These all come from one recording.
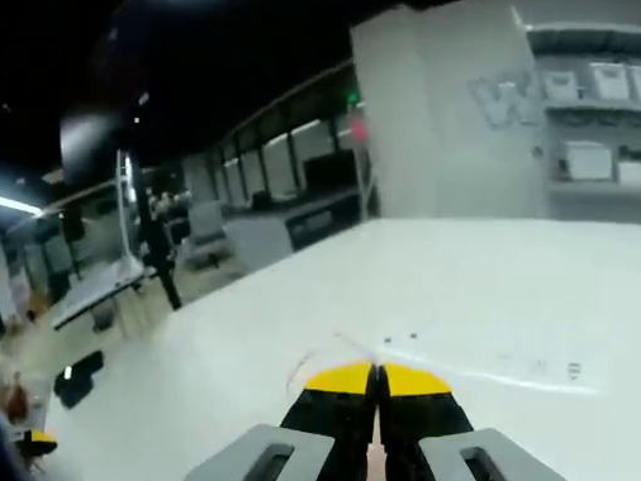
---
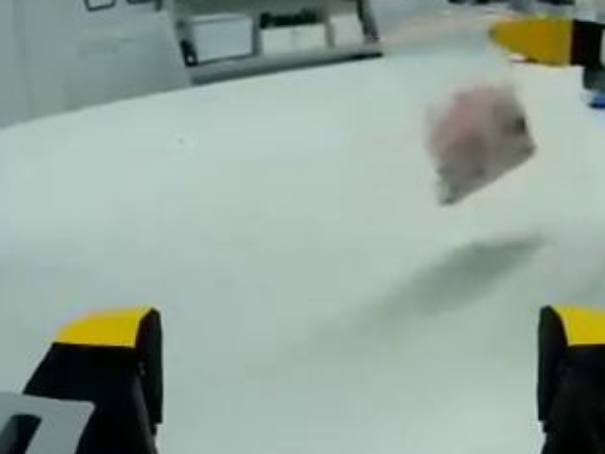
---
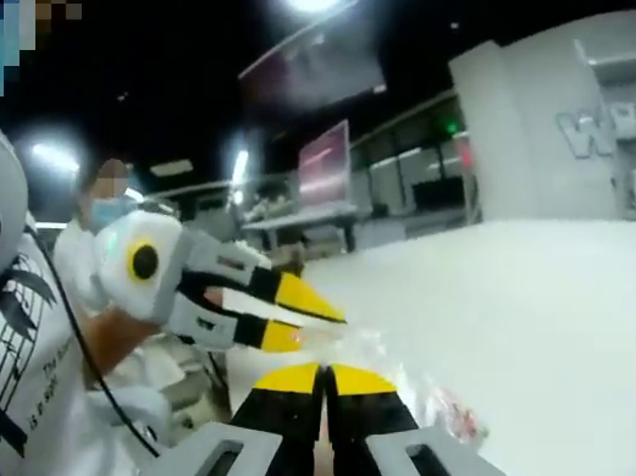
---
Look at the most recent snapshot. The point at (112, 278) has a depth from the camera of 4.7 inches.
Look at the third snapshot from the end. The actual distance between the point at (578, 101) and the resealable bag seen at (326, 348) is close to 76.1 inches.
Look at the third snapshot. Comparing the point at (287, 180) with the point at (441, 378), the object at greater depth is the point at (287, 180).
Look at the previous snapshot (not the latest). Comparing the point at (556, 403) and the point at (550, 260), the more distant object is the point at (550, 260).
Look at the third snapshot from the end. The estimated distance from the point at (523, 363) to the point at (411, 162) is 91.3 inches.
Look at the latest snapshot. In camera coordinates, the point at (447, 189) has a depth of 109.2 inches.
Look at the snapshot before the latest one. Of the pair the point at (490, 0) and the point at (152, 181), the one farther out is the point at (490, 0).
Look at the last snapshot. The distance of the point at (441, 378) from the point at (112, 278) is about 8.9 inches.
